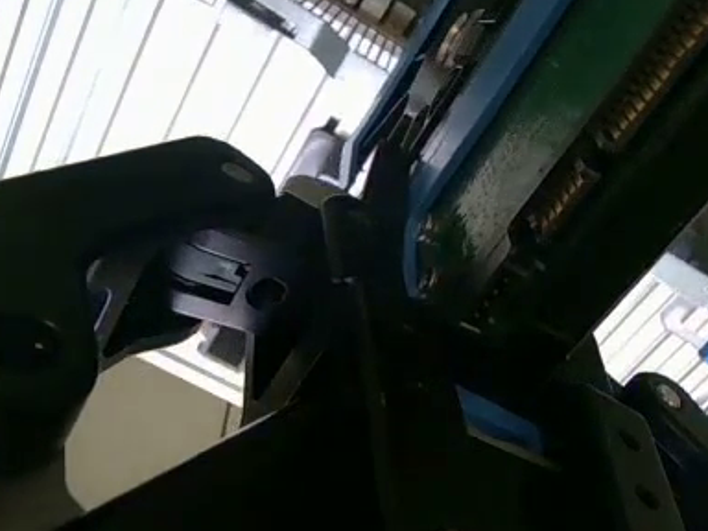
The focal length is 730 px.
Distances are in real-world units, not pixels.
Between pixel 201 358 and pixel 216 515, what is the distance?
61.0 centimetres

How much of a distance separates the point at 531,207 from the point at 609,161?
0.50 inches

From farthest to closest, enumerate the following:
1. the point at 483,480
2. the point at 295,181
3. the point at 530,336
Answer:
the point at 295,181
the point at 530,336
the point at 483,480

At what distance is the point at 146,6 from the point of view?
50.6 cm

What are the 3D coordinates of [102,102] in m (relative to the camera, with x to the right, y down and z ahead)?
(-0.184, -0.120, 0.550)

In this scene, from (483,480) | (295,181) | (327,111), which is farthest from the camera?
(327,111)

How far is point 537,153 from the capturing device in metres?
0.10

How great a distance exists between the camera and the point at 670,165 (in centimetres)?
9.0

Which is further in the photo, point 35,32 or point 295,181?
point 35,32

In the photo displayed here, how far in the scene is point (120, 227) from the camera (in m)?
0.09

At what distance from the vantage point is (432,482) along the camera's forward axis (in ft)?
0.25

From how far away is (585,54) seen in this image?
99mm

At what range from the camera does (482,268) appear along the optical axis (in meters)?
0.10

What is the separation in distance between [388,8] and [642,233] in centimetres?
38.0

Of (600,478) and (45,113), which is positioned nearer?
(600,478)

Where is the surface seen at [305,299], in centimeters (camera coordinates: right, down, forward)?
(-0.7, 0.5, 11.3)

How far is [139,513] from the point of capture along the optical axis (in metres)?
0.07

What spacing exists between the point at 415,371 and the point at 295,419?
1.6cm

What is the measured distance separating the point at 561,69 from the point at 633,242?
0.03 metres

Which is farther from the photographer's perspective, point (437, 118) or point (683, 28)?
point (437, 118)

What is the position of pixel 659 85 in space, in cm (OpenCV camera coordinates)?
(3.8, -2.2, 8.8)

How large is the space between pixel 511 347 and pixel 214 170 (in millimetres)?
51

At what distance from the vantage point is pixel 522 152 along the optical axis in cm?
10.6
